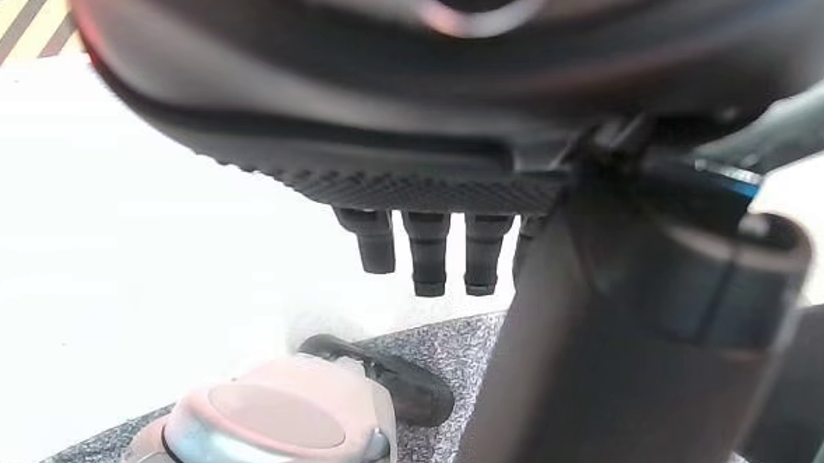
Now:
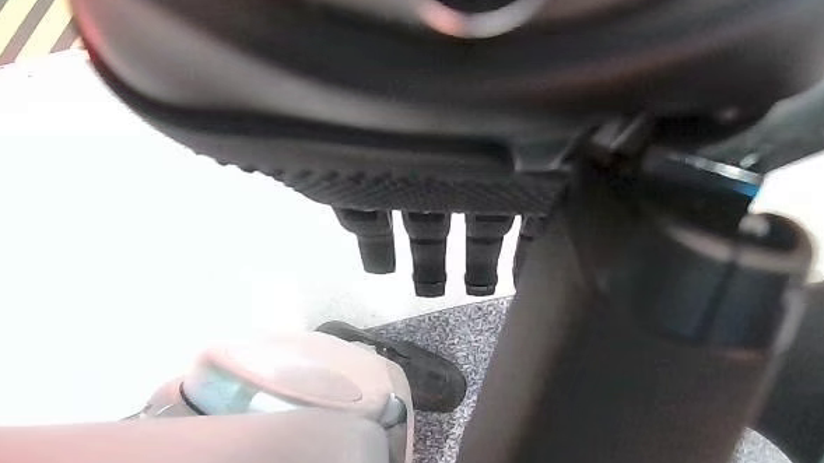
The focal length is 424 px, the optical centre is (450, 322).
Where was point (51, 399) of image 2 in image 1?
[31, 410]
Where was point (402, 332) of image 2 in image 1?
[390, 346]
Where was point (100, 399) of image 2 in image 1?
[81, 410]
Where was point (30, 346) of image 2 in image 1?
[10, 355]
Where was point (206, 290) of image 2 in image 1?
[193, 301]
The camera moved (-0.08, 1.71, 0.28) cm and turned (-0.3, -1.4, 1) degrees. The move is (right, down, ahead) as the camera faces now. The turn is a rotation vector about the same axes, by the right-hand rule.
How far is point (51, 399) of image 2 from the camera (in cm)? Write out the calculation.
Same point in image 1: (31, 410)
Lens distortion: small
With the camera's turn undone = (31, 410) rotated by (0.3, 1.4, -1) degrees = (53, 413)
Shift in y = 413 − 399 = 14 px
Pixels from centre = 413 − 322 = 91 px
Depth = (focal length × move down − pixels from centre × move ahead) ÷ shift = (424 × 1.71 − 91 × 0.28) ÷ 14 = (725.04 − 25.48) ÷ 14 = 699.56 ÷ 14 = 50.0 cm
